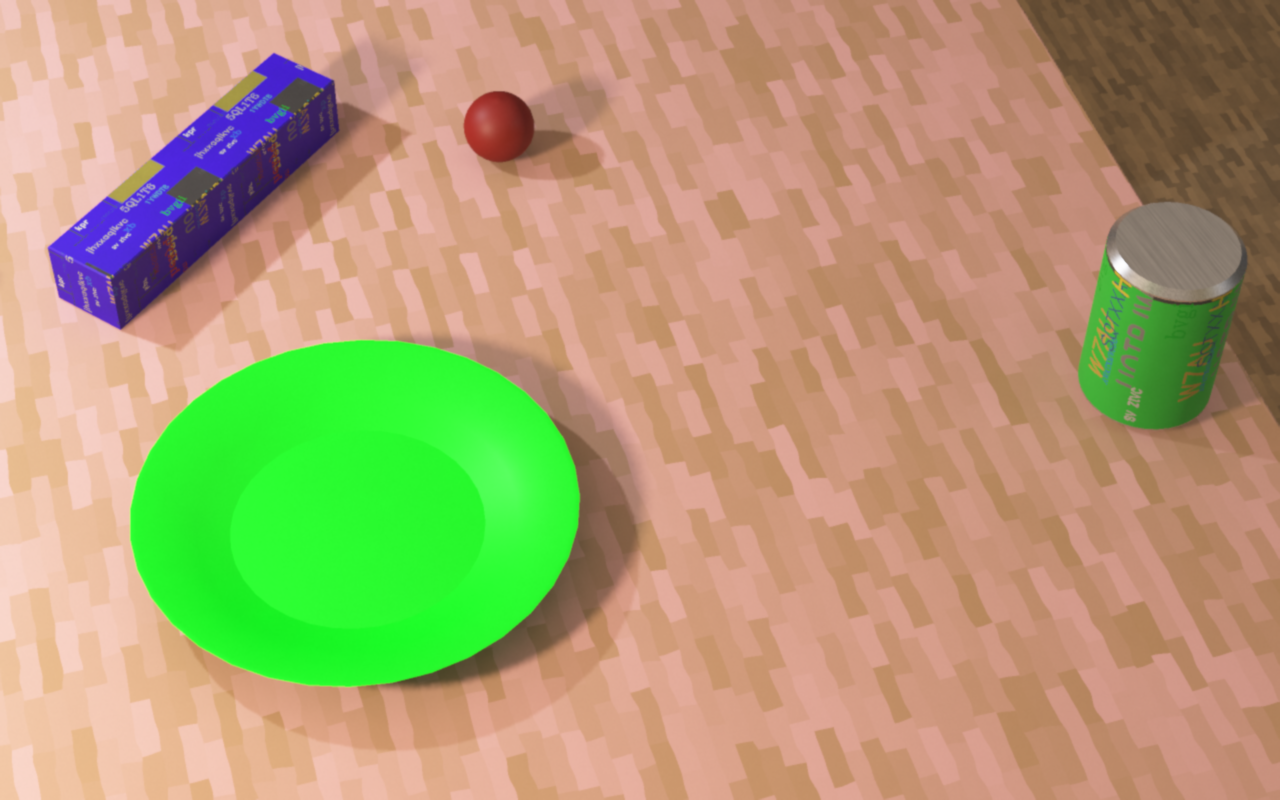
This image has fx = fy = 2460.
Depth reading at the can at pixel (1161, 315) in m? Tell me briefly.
The can at pixel (1161, 315) sits about 1.28 m away.
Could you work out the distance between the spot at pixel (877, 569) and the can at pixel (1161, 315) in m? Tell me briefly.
Around 0.20 m, point to point.
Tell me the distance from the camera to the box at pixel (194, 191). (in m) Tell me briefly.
Somewhere near 1.41 m.
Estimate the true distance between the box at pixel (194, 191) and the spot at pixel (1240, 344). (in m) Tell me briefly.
Somewhere around 1.49 m.
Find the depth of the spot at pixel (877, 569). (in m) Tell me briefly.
It's 1.29 m away.
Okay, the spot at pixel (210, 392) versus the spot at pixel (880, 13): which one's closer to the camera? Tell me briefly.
It looks like the spot at pixel (210, 392) is nearer.
